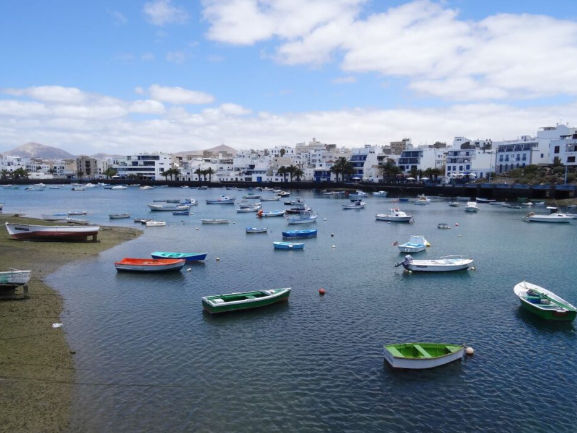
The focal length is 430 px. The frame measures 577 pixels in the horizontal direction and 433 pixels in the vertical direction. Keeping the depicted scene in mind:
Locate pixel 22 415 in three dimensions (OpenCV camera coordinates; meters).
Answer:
(-8.66, 6.50, 14.22)

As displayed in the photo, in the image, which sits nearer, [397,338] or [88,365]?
[88,365]

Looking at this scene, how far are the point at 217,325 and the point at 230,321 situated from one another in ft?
2.63

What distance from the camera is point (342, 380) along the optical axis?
17.7 meters

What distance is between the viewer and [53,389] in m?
16.1

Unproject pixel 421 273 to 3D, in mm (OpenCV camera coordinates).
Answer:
(10871, 4686, 35459)

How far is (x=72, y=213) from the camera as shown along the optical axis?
77.8 metres

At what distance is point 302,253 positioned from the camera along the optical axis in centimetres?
4437

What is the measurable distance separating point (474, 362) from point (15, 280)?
24572 millimetres

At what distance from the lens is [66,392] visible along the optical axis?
1599 cm

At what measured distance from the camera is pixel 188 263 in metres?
38.2

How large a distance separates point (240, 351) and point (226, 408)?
4.76 m

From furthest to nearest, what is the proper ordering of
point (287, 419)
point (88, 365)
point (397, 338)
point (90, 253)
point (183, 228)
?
point (183, 228), point (90, 253), point (397, 338), point (88, 365), point (287, 419)

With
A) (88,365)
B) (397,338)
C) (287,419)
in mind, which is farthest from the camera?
(397,338)

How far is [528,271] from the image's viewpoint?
36460 millimetres

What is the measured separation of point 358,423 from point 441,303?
48.8 feet

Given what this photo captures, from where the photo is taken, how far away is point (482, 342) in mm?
21653

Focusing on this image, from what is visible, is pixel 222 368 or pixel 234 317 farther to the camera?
pixel 234 317

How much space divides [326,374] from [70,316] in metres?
14.5

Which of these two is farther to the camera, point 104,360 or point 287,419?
point 104,360

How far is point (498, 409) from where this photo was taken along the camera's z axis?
16.1m

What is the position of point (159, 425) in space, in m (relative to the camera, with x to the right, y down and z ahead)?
(-4.27, 6.96, 14.47)

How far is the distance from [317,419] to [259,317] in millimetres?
10333
